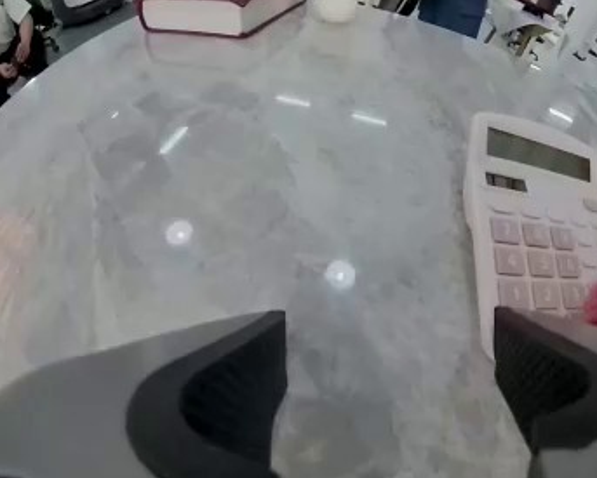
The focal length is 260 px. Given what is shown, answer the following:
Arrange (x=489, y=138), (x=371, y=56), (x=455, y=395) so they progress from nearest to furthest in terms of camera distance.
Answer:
(x=455, y=395) < (x=489, y=138) < (x=371, y=56)

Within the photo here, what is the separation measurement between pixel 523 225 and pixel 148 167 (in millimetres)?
230

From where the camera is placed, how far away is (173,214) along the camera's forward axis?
0.149 meters

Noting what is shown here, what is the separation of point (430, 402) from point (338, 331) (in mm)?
51

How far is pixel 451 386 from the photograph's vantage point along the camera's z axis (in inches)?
3.93

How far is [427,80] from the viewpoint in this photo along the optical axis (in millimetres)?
227

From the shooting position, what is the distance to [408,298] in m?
0.122

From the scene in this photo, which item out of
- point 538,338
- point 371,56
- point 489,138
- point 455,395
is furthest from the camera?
point 371,56

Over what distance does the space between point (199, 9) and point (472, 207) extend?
348 mm

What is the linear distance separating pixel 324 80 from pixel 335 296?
0.195 meters

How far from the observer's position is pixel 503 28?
94.7 centimetres

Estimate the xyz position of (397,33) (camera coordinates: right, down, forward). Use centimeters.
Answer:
(13.0, -30.8, 29.9)

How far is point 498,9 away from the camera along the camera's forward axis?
0.886m

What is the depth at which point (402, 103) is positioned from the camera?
0.661 feet

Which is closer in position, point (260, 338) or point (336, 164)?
point (260, 338)

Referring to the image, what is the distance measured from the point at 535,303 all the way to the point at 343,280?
0.321 feet

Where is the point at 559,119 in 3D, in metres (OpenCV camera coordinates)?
(0.333, -0.149, 0.205)

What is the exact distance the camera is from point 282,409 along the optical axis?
10.4 cm

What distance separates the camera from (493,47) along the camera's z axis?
31.8 centimetres

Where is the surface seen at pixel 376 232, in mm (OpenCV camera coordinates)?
(42, -3, 140)

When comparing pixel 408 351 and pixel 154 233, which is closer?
pixel 408 351

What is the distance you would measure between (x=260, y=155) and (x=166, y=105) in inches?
4.08

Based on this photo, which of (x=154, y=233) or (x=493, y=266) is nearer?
(x=493, y=266)
